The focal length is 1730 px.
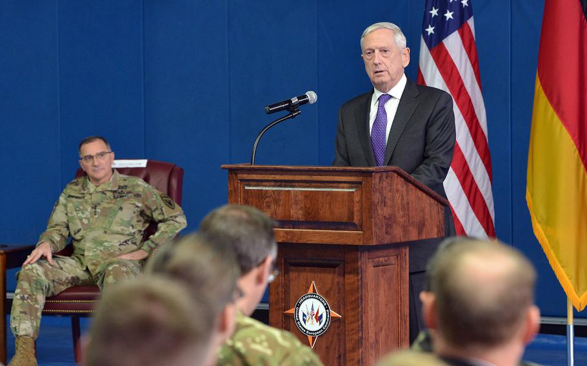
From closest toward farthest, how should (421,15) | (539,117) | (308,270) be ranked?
(308,270) → (539,117) → (421,15)

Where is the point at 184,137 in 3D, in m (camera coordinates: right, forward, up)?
(-0.78, 12.34, 0.32)

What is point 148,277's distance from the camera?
2.10 m

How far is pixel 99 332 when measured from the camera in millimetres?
1893

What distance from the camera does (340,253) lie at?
243 inches

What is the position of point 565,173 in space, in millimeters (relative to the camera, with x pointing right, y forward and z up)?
(1343, 8547, 49)

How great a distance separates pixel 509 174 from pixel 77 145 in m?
3.45

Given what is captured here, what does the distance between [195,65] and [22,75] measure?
1409 mm

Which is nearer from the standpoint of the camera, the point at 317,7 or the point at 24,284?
the point at 24,284

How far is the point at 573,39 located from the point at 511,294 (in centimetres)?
630

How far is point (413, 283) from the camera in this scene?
7.08 m

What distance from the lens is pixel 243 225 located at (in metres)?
3.66

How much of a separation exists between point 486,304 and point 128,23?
1024 cm

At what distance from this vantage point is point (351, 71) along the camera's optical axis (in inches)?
453

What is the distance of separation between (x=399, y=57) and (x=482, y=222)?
2.38 metres

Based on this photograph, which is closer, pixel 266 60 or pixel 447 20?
pixel 447 20

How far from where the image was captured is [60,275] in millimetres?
9508

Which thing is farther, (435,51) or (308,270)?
(435,51)

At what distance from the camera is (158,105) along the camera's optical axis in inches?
490

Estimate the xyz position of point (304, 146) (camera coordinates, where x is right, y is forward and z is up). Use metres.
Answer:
(0.07, 11.80, 0.25)

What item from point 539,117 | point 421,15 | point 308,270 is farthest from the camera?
point 421,15

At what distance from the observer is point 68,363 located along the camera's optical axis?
10.1m

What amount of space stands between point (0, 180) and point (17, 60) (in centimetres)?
91
